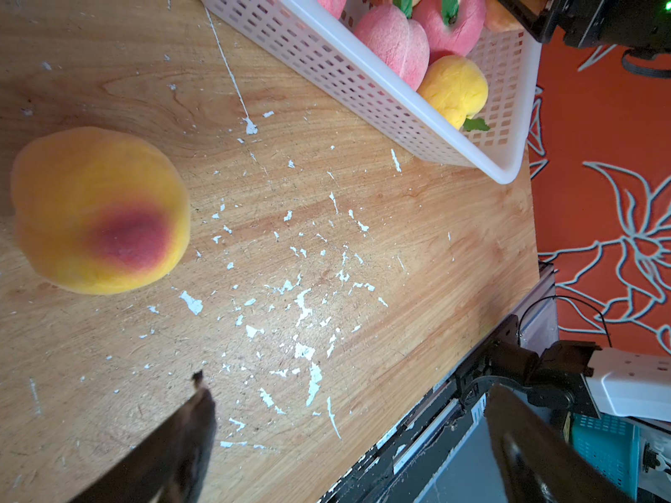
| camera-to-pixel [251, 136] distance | 0.234 m |
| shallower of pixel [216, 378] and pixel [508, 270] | pixel [216, 378] |
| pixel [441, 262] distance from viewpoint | 0.392 m |
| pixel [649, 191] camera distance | 0.482 m |
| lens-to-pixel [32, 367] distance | 0.171 m |
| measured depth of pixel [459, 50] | 0.291 m |
